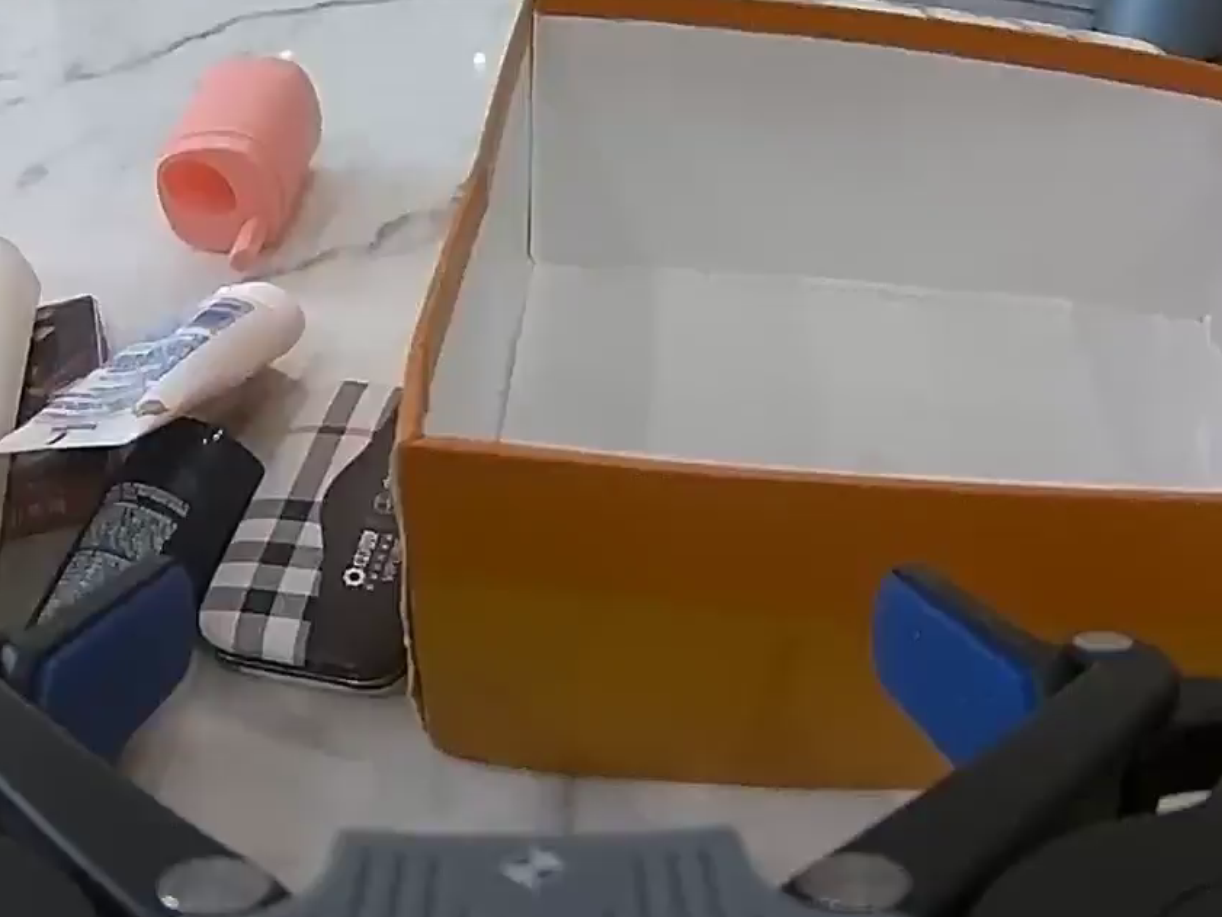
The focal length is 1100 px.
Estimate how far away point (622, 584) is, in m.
0.21
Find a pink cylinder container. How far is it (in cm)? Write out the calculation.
Position in the image: (236, 164)
Edge pixels: (179, 123), (304, 186)
Size in pixels = √((304 − 179)² + (186 − 123)²) = 140 px
True size ≈ 5.6 cm
Depth = focal length × true size / size in pixels = 1100 × 5.6 / 140 = 44.0 cm
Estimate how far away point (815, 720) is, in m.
0.23
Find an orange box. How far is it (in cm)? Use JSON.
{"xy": [801, 295], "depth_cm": 41.0}
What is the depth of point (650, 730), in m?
0.24
